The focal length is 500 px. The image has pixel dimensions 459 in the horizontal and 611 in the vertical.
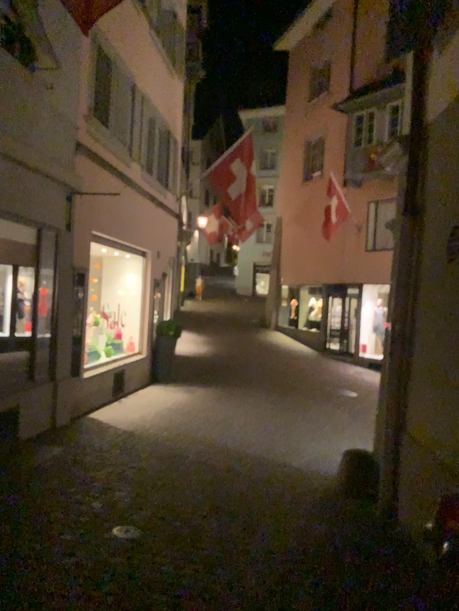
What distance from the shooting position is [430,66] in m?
4.19

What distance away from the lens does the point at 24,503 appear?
12.5 ft

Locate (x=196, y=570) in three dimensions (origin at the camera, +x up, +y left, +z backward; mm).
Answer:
(-1673, 200, -3080)

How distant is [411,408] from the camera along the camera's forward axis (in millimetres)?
3979

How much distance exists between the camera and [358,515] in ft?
13.5

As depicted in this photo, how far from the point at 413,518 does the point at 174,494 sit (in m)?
2.00

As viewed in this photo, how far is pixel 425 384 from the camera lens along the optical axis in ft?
13.0

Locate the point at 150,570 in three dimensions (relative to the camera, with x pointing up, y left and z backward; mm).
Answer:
(-1651, 473, -3039)

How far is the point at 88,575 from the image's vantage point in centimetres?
289

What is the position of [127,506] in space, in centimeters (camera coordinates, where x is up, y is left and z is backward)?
(-166, 82, -401)

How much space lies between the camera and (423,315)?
4.15m

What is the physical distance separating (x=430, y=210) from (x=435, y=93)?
0.97 m

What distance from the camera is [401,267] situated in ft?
14.5

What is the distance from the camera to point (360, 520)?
13.2 ft
